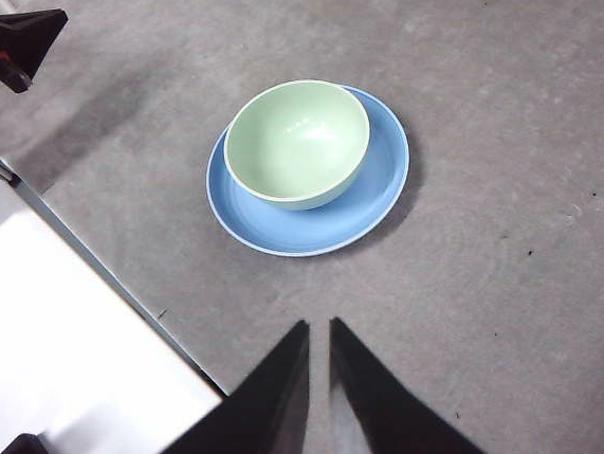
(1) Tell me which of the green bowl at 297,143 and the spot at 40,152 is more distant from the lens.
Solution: spot at 40,152
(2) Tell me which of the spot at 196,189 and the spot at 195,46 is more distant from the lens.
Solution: spot at 195,46
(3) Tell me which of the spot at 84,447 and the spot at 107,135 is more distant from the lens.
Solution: spot at 107,135
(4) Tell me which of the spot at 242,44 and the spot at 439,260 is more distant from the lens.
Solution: spot at 242,44
